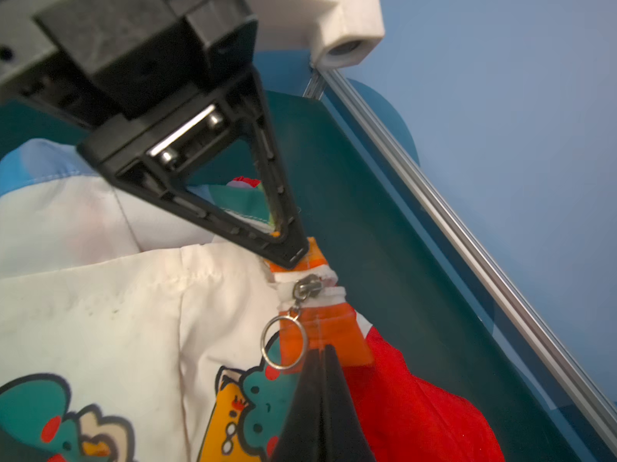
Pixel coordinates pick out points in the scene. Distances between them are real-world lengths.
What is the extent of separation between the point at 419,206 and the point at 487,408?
322 mm

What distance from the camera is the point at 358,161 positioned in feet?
1.973

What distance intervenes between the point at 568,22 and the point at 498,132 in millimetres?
140

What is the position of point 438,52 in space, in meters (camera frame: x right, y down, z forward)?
(0.238, -0.306, 0.453)

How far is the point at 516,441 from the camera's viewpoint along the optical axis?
34.8cm

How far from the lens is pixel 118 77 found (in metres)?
0.065

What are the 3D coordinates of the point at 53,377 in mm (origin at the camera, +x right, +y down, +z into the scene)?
(-121, 65, 130)

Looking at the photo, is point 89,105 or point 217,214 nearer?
point 89,105

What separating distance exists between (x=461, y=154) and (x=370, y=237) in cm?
21.7

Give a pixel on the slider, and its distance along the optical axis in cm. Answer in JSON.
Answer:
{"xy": [307, 287], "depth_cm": 12.3}

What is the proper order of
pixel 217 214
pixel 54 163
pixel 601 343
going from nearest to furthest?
pixel 217 214 < pixel 54 163 < pixel 601 343

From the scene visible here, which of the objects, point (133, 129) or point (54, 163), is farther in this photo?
point (54, 163)

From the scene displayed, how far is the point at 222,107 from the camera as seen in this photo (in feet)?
0.310

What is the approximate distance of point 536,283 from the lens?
0.378 m

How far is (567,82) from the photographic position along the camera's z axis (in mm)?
323

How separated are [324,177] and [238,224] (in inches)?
15.74

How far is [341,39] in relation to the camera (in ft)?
0.365

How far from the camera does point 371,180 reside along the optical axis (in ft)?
1.893

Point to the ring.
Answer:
(283, 342)
